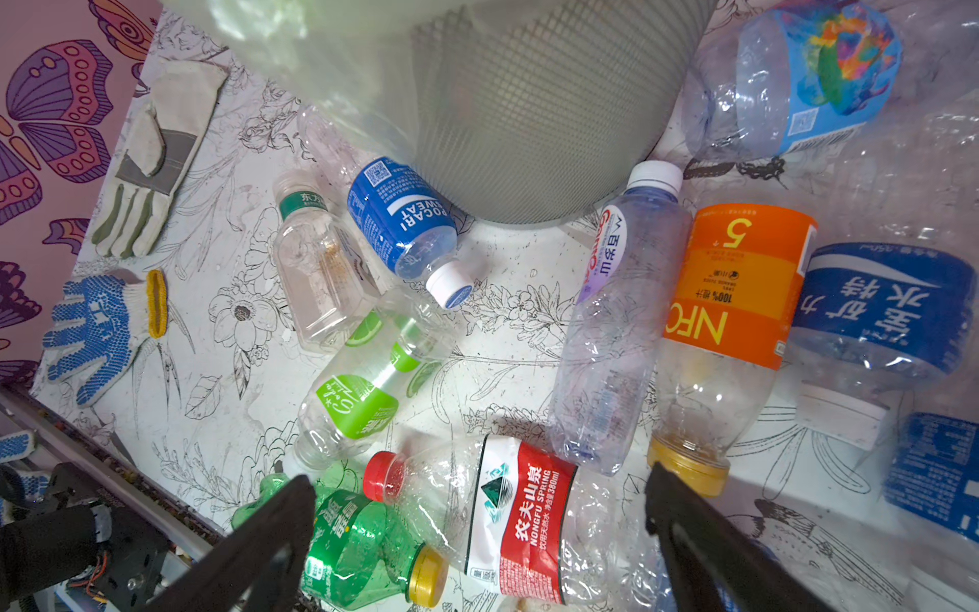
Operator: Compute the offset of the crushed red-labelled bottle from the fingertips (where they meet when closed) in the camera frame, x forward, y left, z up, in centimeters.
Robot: (12.9, -1.5, -7.5)
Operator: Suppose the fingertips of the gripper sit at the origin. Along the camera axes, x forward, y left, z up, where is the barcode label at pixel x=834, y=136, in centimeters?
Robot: (10.9, -21.0, 14.1)
